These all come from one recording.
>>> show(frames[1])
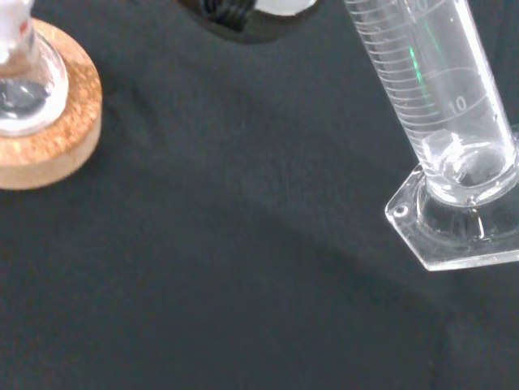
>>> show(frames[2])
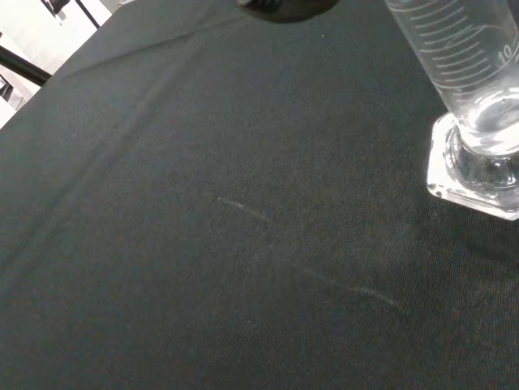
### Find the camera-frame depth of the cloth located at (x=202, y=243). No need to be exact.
Depth: 24 centimeters.

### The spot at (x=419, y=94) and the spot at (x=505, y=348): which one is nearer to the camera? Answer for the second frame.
That's the spot at (x=505, y=348).

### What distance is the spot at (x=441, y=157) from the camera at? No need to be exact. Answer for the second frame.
Looks like 20 centimeters.

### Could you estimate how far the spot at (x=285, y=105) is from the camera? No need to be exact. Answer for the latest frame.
Somewhere near 29 centimeters.

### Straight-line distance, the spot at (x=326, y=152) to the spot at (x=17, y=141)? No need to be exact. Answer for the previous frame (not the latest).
Estimated: 18 centimeters.

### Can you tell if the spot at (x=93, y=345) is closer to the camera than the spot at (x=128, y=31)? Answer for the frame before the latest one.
Yes.

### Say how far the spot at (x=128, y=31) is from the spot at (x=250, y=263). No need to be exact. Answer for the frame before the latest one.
16 centimeters

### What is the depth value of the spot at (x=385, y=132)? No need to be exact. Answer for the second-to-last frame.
About 33 centimeters from the camera.

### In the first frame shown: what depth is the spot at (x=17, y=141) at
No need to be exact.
It's about 22 centimeters away.

